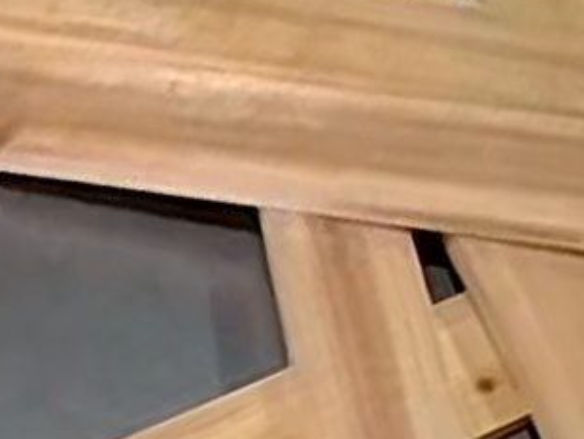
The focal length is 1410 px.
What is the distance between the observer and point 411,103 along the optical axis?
597 millimetres

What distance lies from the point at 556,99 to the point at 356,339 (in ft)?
0.484

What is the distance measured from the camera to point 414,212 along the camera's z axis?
23.05 inches

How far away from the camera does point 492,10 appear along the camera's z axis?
0.639 meters

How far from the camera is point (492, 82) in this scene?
0.619 metres

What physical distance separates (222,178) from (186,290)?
0.050 meters

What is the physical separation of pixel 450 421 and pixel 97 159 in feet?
0.595

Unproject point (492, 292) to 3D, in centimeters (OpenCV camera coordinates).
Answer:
(8.1, 3.0, 57.7)

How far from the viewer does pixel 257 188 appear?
0.588 meters

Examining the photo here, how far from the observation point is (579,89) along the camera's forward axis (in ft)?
2.049

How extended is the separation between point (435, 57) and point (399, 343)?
0.138 meters

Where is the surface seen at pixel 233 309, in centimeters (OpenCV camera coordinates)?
(-2.4, 3.7, 57.8)

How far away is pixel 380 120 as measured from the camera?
1.943 feet

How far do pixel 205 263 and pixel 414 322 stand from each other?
0.090 meters

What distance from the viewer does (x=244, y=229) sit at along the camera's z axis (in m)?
0.593

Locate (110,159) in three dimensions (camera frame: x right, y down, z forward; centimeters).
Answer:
(-7.6, -2.5, 58.7)

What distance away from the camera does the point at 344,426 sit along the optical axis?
20.97 inches
